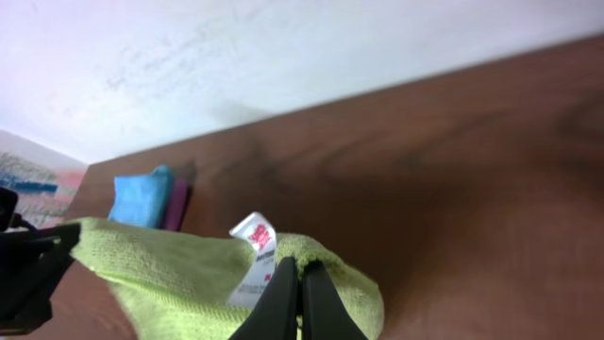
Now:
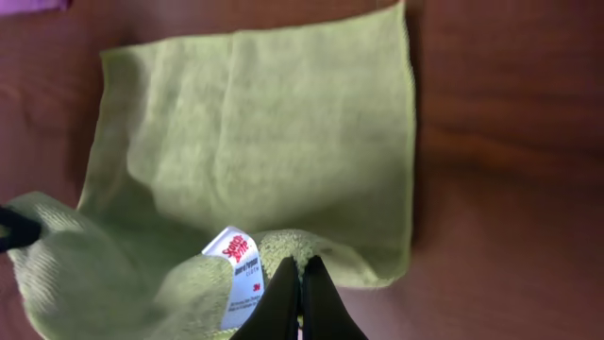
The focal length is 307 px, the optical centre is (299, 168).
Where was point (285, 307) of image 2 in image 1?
on the gripper
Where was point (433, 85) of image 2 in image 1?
out of view
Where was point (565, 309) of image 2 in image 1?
out of view
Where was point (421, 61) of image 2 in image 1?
out of view
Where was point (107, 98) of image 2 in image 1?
out of view
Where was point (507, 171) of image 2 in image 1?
out of view
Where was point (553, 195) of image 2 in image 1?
out of view
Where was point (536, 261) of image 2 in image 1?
out of view
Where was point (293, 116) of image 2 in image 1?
out of view
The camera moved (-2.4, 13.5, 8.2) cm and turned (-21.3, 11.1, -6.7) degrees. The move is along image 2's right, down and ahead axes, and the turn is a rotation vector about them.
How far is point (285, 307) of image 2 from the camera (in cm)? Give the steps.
Same point in image 1: it moves with the camera, so can't triangulate
Depth ≈ 6.2 cm
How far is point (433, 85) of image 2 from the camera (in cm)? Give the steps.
Same point in image 1: out of view, so can't triangulate
Depth ≈ 19.7 cm
